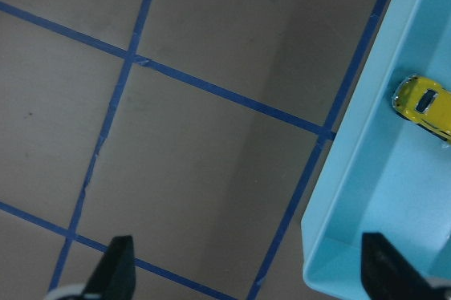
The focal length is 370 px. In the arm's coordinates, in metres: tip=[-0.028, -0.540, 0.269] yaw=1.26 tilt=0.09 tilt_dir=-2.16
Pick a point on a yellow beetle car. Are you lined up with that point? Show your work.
Yellow beetle car: pixel (421, 101)
Going straight down, the gripper lands at: (249, 136)
Offset right in the image ≈ 0.172 m
Offset up in the image ≈ 0.040 m
Image right, in the arm's axes = (cos(yaw), sin(yaw)) = (cos(1.26), sin(1.26)) = (0.306, 0.952)
Image up, in the arm's axes = (-sin(yaw), cos(yaw)) = (-0.952, 0.306)
Move = offset right × image right + offset up × image up = 0.172 × (0.306, 0.952) + 0.040 × (-0.952, 0.306) = (0.015, 0.176) m
Goal = tip + move = (-0.028, -0.540) + (0.015, 0.176) = (-0.013, -0.364) m
Length of the move = √(0.015² + 0.176²) = 0.177 m
Lined up (within 0.02 m)? 0.177 ≥ 0.02, so no
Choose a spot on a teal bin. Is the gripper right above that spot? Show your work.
Teal bin: pixel (391, 180)
Going straight down, the gripper lands at: (249, 136)
Offset right in the image ≈ 0.157 m
Offset up in the image ≈ -0.050 m
Image right, in the arm's axes = (cos(yaw), sin(yaw)) = (cos(1.26), sin(1.26)) = (0.306, 0.952)
Image up, in the arm's axes = (-sin(yaw), cos(yaw)) = (-0.952, 0.306)
Move = offset right × image right + offset up × image up = 0.157 × (0.306, 0.952) + (-0.050) × (-0.952, 0.306) = (0.096, 0.134) m
Goal = tip + move = (-0.028, -0.540) + (0.096, 0.134) = (0.068, -0.406) m
Length of the move = √(0.096² + 0.134²) = 0.165 m
Lined up (within 0.02 m)? 0.165 ≥ 0.02, so no
